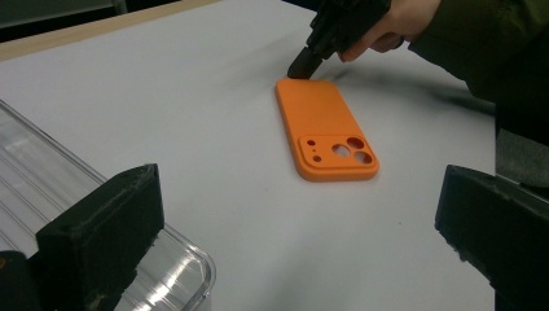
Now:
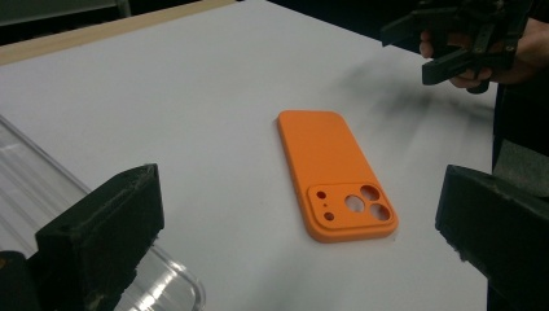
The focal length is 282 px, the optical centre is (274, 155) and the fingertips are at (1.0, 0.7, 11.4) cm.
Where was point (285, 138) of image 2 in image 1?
[281, 100]
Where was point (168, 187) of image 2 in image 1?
[172, 178]
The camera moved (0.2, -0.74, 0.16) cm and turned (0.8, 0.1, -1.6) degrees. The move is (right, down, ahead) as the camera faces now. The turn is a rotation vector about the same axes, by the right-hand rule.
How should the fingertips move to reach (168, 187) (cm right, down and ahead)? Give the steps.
Same point in image 1: (172, 178)
Lens distortion: small
Corrected for the turn = (172, 178) rotated by (-0.8, -0.1, 1.6) degrees = (171, 179)
Parallax in y = 179 - 187 = -8 px, too small to triangulate
Depth: about 22.7 cm
Right of the camera = (x - centre x) * depth / focal length = (168 - 274) * 22.7 / 282 = -8.5 cm
Down from the camera = (y - centre y) * depth / focal length = (187 - 155) * 22.7 / 282 = 2.6 cm
Offset = (right, down, depth) - fingertips = (-8.5, 2.6, 22.7) - (1.0, 0.7, 11.4) = (-9.5, 1.9, 11.3) cm
Between the fingers? no
